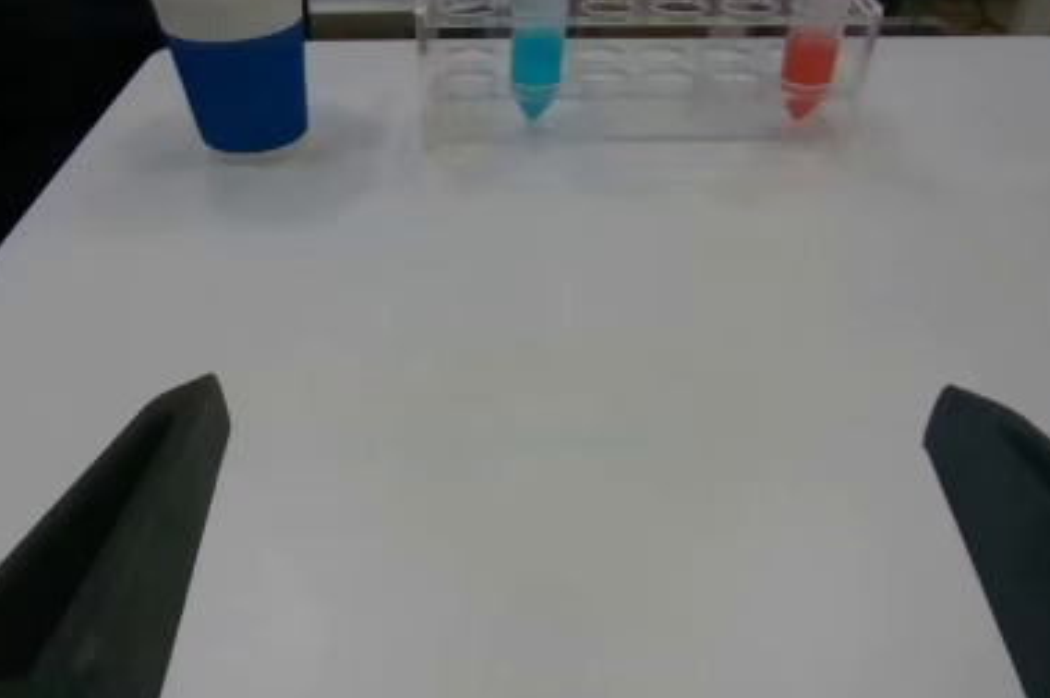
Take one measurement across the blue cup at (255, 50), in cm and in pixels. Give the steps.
Actual span ≈ 6.4 cm
Edges: (173, 54), (303, 49)
Apparent span = √((303 - 173)² + (54 - 49)²) = 130 px
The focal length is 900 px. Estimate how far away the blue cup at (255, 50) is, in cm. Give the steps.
Depth = focal length · actual span / apparent span = 900 · 6.4 / 130 = 44.3 cm
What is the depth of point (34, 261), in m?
0.42
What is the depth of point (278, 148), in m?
0.49
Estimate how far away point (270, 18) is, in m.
0.43
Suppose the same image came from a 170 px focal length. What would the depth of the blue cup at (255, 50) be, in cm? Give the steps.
Depth = focal length · actual span / apparent span = 170 · 6.4 / 130 = 8.4 cm
